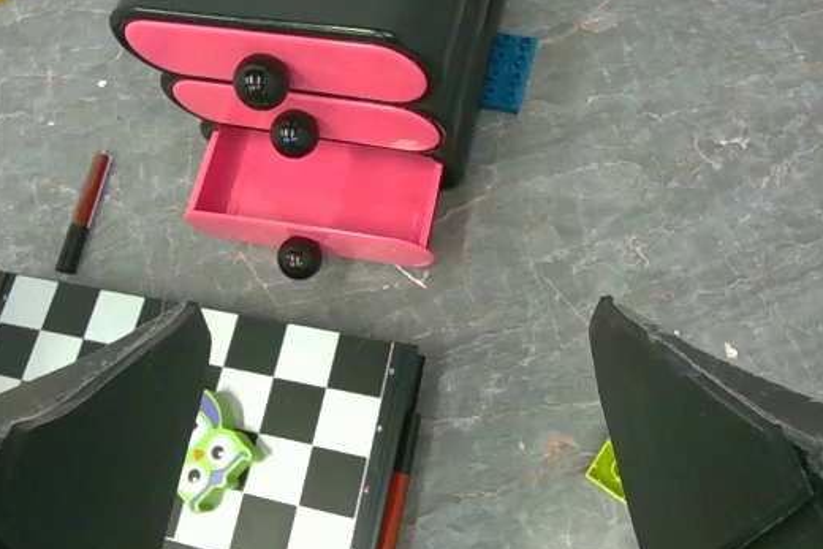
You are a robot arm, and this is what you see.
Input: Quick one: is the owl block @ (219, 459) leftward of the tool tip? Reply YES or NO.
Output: YES
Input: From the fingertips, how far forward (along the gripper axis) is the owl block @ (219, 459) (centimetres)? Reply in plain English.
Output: Looking down the gripper's axis, the fingertips are behind the owl block @ (219, 459) by 7.2 centimetres.
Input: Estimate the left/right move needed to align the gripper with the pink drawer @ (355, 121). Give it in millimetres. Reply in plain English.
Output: The lateral shift required before the jaws line up with the pink drawer @ (355, 121) is 29 millimetres to the left.
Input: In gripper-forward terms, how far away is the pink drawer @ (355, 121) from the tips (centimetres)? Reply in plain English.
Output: Projected onto the approach axis, the distance from the fingertips to the pink drawer @ (355, 121) comes to 23.7 centimetres.
